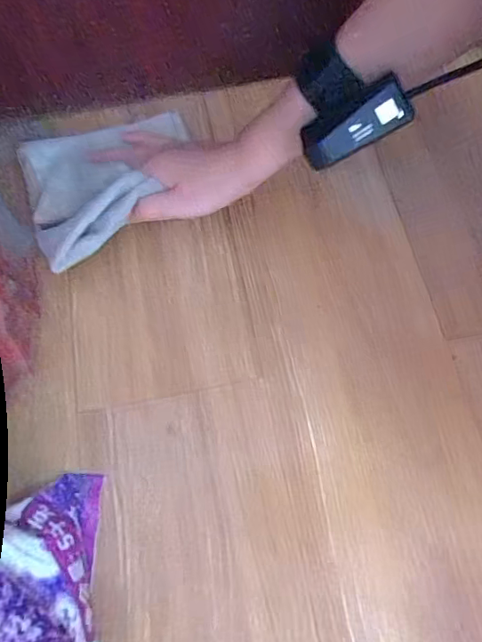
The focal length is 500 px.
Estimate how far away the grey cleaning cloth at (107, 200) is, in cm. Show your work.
Edge pixels: (23, 176), (189, 139)
Real size ≈ 14.6 cm
Apparent size = √((189 − 23)² + (176 − 139)²) = 170 px
Depth = focal length × real size ÷ apparent size = 500 × 14.6 ÷ 170 = 42.9 cm
